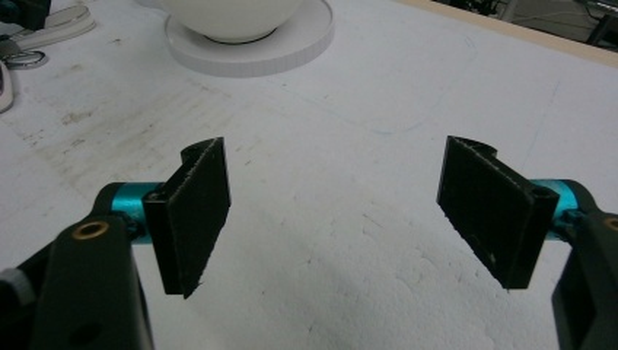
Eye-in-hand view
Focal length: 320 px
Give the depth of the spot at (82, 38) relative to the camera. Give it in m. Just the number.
0.320

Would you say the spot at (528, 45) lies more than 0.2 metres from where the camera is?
Yep

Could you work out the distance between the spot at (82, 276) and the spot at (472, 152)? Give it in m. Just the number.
0.100

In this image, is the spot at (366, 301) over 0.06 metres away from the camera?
Yep

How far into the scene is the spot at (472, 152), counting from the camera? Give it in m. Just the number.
0.094

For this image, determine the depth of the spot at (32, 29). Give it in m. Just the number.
0.302

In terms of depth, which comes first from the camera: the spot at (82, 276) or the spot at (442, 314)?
spot at (82, 276)

